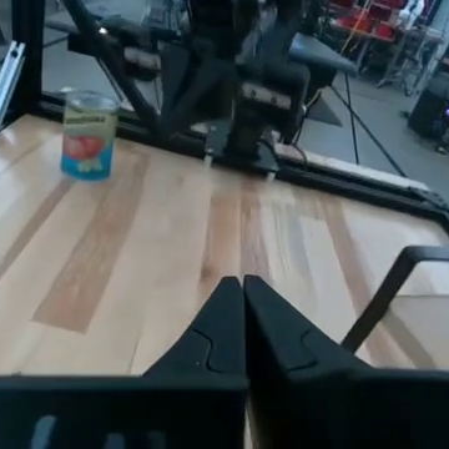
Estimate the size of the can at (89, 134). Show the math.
Actual span ~ 11.0 cm
Opposite edges: (86, 180), (92, 93)
Apparent span = sqrt((92 - 86)**2 + (180 - 93)**2) = 87 px
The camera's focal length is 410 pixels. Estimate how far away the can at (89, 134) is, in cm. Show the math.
Depth = focal length * actual span / apparent span = 410 * 11.0 / 87 = 51.8 cm
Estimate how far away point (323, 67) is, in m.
1.055
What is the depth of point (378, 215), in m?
0.649
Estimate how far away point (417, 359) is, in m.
0.193
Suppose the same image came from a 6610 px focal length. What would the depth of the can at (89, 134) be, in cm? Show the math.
Depth = focal length * actual span / apparent span = 6610 * 11.0 / 87 = 835.7 cm
